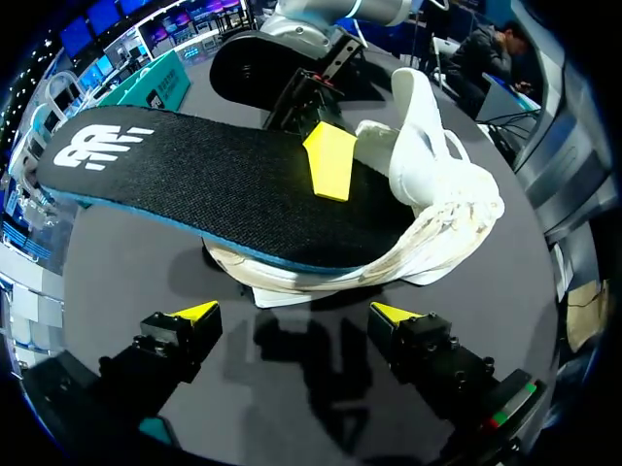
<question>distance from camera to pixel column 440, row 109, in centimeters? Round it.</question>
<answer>Approximately 27cm.</answer>
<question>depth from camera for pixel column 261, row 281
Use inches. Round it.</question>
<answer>4in from the camera.</answer>
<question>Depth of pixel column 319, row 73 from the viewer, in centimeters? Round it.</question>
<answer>Somewhere near 12cm.</answer>
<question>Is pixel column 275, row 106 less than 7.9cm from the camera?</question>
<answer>no</answer>
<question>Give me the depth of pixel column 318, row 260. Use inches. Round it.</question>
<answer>3in from the camera.</answer>
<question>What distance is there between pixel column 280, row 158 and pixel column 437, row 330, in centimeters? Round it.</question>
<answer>Roughly 11cm in a straight line.</answer>
